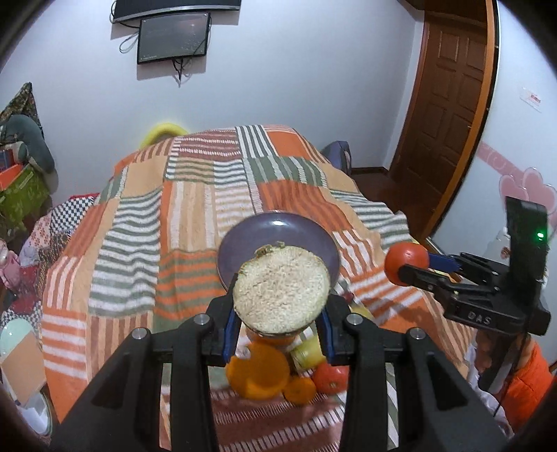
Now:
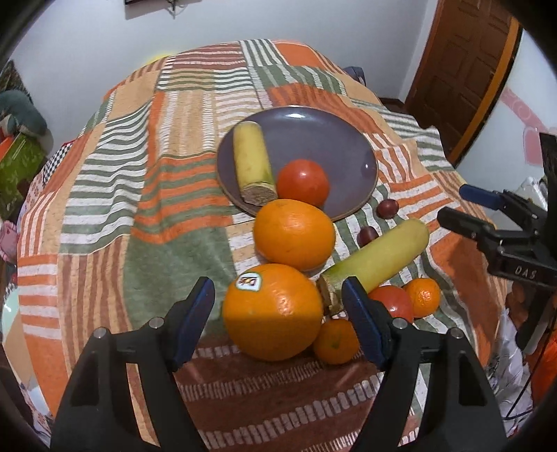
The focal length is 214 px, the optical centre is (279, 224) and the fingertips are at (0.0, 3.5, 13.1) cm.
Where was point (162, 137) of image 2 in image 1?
[173, 231]
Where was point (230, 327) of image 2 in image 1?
[230, 379]
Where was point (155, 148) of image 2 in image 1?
[167, 239]
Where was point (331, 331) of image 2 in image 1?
[295, 383]
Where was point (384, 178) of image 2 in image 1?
[346, 274]
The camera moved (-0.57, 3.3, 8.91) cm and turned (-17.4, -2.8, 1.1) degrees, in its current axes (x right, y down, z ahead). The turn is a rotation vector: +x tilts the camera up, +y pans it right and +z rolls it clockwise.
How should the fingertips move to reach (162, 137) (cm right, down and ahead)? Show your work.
Match in image 1: (173, 231)
Lens distortion: too large to triangulate
Depth ≈ 24.8 cm
Right of the camera ≈ -16.2 cm
Down from the camera ≈ -12.1 cm
Offset = (right, down, depth) - fingertips = (-16.2, -12.1, 24.8) - (0.0, 3.5, 13.1) = (-16.2, -15.6, 11.7) cm
Between the fingers? no
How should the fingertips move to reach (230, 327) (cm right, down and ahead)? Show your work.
Match in image 1: (230, 379)
Lens distortion: too large to triangulate
Depth ≈ 12.1 cm
Right of the camera ≈ -3.0 cm
Down from the camera ≈ 6.4 cm
Offset = (right, down, depth) - fingertips = (-3.0, 6.4, 12.1) - (0.0, 3.5, 13.1) = (-3.0, 2.9, -1.0) cm
Between the fingers? no
